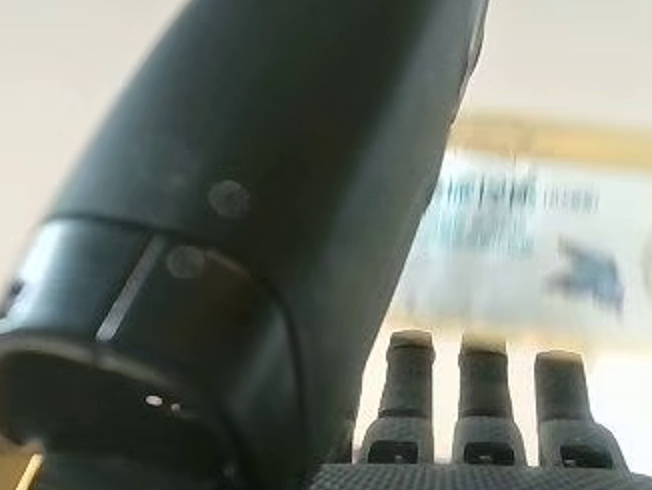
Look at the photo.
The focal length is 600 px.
Question: Depth of the point at (323, 189) from the viewer?
(a) 1.1 in
(b) 2.5 in
(c) 5.4 in
(d) 0.5 in
Answer: (b) 2.5 in

Question: Depth reading at the point at (467, 315)?
(a) 11.6 in
(b) 20.3 in
(c) 6.7 in
Answer: (c) 6.7 in

Question: Is the separation between the point at (515, 201) and the camera under 3.2 in?
(a) No
(b) Yes
Answer: (a) No

